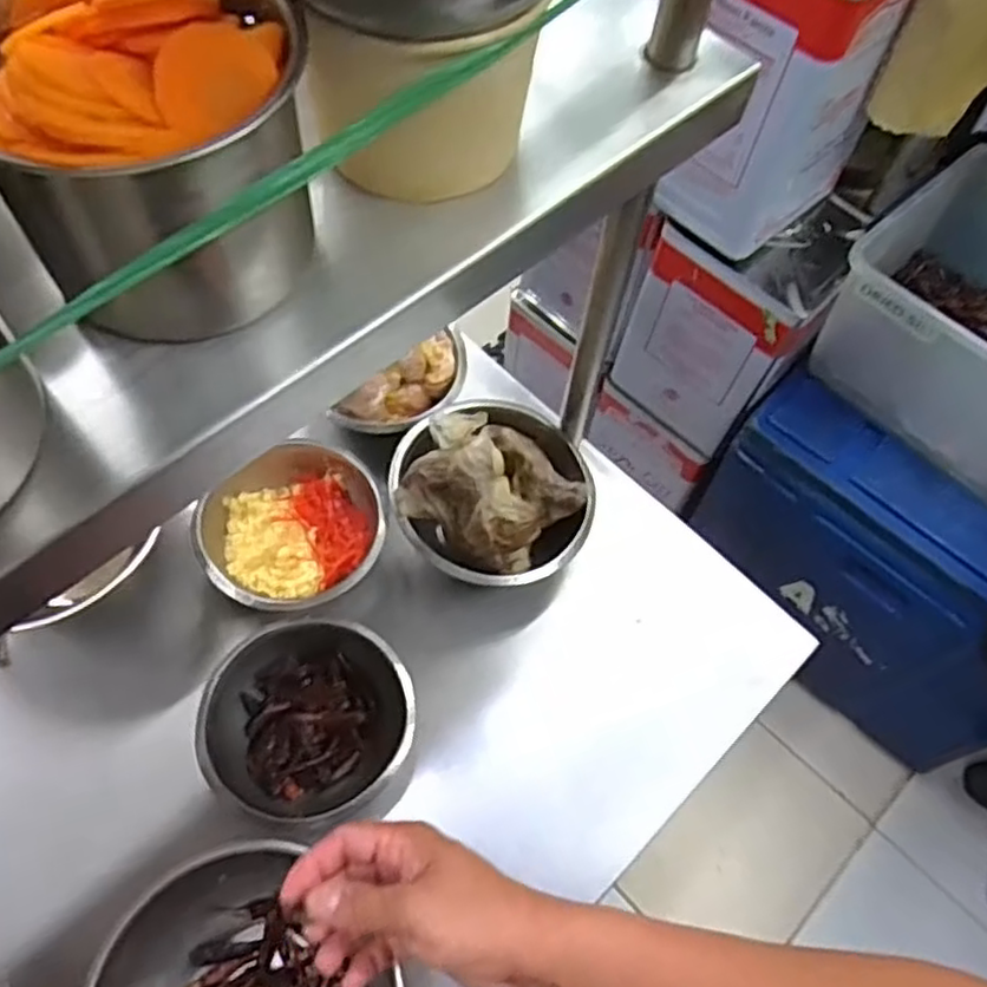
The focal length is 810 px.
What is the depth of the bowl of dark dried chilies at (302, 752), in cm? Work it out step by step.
Opposite edges: (194, 725), (415, 725)
Actual size ≈ 17.1 cm
Size in the image = 415 - 194 = 221 px
Distance = focal length · actual size / size in the image = 810 · 17.1 / 221 = 62.7 cm
